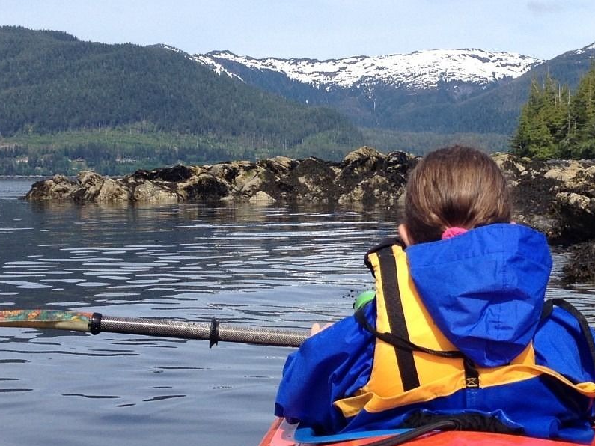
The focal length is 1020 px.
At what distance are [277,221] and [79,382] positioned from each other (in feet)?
79.0

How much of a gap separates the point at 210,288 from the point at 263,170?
3463 cm

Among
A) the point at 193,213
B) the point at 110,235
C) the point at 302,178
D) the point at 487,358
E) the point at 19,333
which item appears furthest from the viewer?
the point at 302,178

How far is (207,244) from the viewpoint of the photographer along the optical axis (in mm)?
25169

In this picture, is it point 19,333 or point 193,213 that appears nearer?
point 19,333

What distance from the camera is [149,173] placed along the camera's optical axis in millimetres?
52483

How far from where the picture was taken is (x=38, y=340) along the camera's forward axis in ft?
40.0

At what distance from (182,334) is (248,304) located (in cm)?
742

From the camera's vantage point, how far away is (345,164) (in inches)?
2009

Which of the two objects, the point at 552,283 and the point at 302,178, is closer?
the point at 552,283

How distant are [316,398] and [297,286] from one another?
40.0 ft

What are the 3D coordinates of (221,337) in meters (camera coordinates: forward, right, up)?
(6.59, -0.46, -0.71)

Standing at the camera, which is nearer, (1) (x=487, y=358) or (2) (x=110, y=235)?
(1) (x=487, y=358)

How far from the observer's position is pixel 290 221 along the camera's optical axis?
34.0 m

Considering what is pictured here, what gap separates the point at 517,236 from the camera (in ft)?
10.5

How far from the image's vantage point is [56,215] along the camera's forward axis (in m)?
39.7

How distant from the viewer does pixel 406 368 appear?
11.4ft

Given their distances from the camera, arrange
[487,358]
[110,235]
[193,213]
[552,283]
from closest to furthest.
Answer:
[487,358], [552,283], [110,235], [193,213]

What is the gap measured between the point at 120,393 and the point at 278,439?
187 inches

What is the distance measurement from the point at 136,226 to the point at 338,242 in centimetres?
974

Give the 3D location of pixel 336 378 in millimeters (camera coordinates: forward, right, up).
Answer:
(3874, 149, -580)

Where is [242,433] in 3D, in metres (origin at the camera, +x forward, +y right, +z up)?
(7.60, -0.38, -1.52)

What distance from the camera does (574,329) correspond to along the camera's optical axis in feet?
12.3
